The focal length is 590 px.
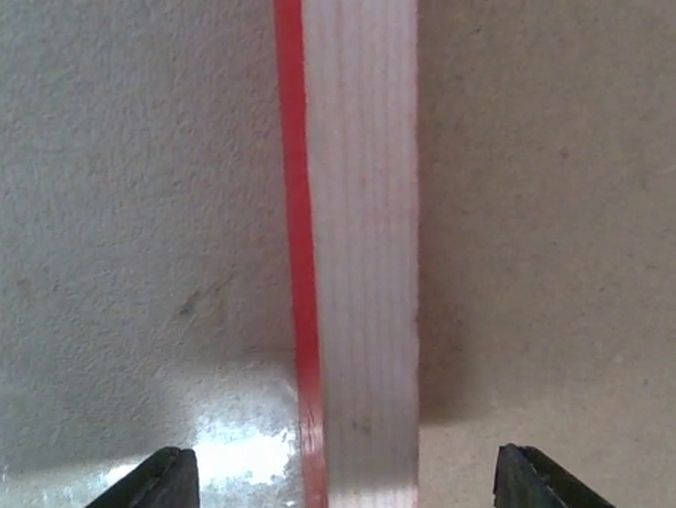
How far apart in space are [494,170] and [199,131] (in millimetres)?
48

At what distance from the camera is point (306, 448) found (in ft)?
0.338

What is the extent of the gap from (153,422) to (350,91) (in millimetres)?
65

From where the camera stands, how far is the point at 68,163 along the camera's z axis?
8.8 centimetres

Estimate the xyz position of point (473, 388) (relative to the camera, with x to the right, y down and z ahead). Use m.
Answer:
(0.025, 0.025, 0.107)

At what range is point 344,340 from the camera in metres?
0.088

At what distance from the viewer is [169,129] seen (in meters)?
0.091

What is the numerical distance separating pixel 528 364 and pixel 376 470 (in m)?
0.036

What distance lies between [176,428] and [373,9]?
0.075 metres

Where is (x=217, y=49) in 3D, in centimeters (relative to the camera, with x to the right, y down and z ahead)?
(-1.8, -3.1, 9.0)

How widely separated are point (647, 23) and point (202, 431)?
103 mm

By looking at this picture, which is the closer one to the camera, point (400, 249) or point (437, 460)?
point (400, 249)

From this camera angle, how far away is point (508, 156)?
9.7 centimetres

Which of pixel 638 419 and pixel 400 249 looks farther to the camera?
pixel 638 419

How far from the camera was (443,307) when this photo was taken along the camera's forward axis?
3.98 inches

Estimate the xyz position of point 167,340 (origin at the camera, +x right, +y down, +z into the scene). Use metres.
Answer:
(-0.029, 0.014, 0.099)

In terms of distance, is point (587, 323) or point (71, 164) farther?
point (587, 323)

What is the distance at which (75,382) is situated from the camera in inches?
3.79

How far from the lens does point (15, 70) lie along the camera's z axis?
84mm

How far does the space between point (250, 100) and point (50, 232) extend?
0.037m

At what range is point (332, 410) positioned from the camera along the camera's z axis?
8.8 cm
